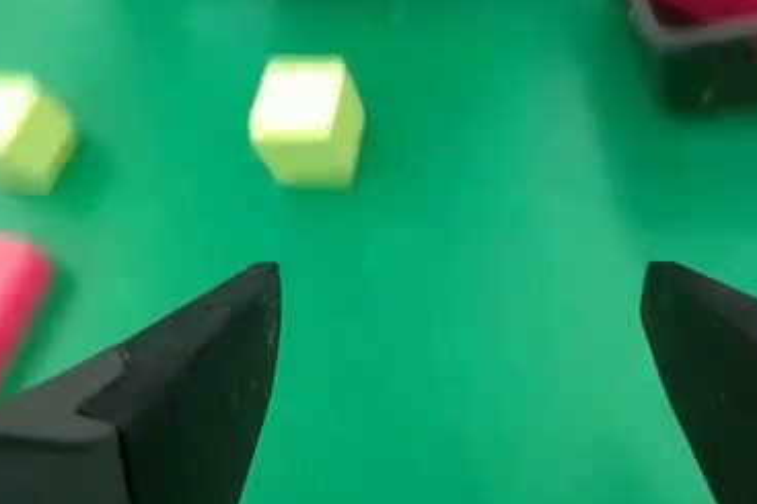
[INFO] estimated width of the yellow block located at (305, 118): 3.9 centimeters
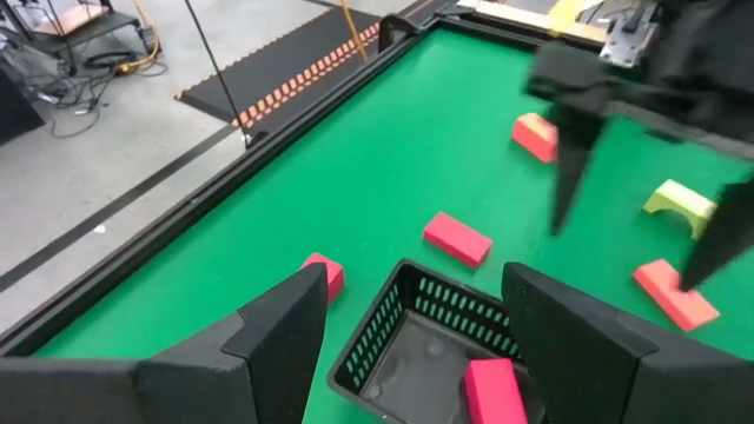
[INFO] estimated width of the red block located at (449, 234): 3.2 centimeters
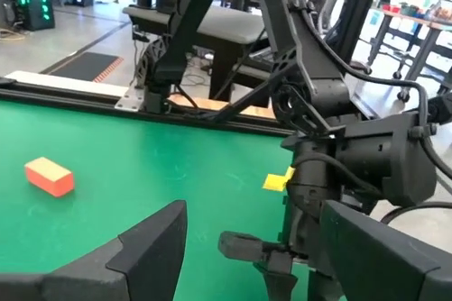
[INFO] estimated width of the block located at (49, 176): 4.0 centimeters
